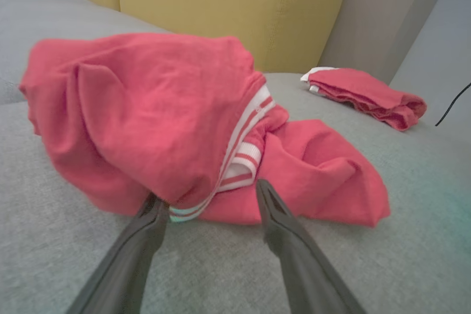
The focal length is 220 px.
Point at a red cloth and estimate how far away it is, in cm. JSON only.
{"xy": [150, 101], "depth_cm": 9.6}
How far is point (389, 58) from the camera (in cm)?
63.6
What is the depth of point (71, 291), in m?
0.088
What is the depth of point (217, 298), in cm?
9.6
